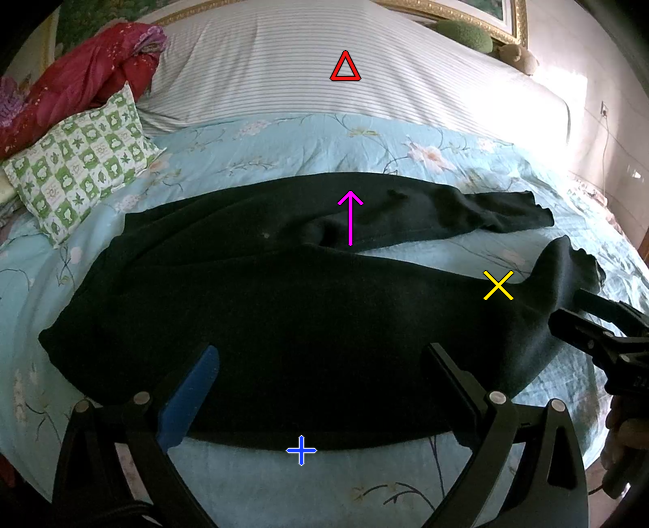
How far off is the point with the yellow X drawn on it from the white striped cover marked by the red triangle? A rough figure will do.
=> 22 in
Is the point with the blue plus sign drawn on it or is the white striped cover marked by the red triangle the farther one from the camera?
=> The white striped cover marked by the red triangle
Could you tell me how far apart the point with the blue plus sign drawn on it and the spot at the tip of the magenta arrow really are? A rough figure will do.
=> 12 in
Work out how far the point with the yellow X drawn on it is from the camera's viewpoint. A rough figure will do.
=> 8 in
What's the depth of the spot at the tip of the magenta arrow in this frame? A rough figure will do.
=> 12 in
